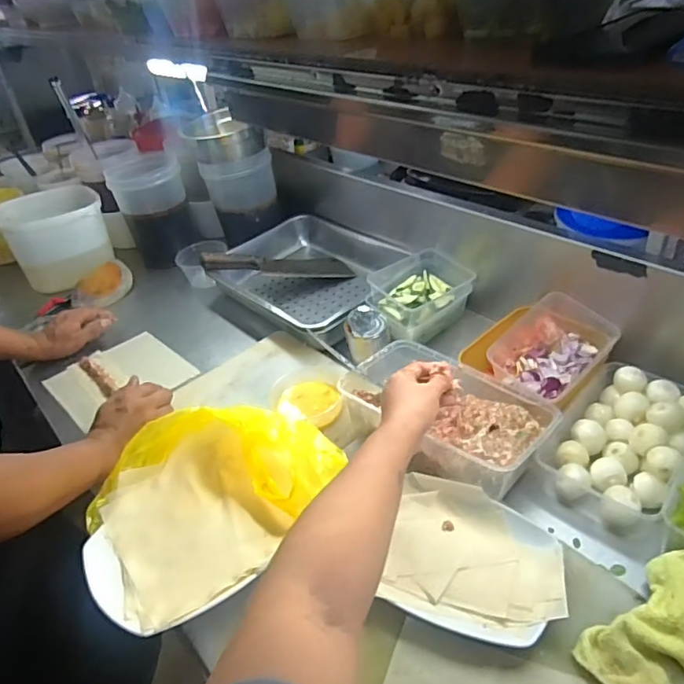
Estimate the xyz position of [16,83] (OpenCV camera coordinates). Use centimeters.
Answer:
(-107.7, -85.5, 177.8)

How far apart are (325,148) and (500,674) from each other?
3.601 ft

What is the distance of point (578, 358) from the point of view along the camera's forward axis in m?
0.780

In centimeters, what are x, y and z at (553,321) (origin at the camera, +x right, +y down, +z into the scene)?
(33.1, -3.3, 83.7)

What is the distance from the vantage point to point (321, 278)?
1150 millimetres

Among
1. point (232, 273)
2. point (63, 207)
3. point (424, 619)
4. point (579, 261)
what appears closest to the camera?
point (424, 619)

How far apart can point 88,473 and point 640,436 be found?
0.683m

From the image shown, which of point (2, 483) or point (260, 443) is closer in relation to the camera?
point (2, 483)

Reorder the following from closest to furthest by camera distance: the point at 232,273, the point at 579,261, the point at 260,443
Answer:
1. the point at 260,443
2. the point at 579,261
3. the point at 232,273

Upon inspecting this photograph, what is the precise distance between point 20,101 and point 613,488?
207.8 cm

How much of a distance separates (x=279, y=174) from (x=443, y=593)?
99.2 centimetres

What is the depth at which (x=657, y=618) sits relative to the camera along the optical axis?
0.495 m

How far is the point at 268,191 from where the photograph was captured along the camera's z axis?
49.63 inches

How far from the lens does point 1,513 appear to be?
1.827ft

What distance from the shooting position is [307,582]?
0.362 meters

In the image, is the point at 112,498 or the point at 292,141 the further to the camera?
the point at 292,141

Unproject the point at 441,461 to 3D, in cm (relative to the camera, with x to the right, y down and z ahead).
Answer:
(12.1, 14.5, 65.6)

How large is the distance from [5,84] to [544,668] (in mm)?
2166

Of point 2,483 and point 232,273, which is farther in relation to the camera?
point 232,273

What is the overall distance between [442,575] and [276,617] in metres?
0.294

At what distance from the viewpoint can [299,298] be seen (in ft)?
3.595

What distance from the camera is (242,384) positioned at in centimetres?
88.4

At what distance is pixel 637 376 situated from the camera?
2.387 feet
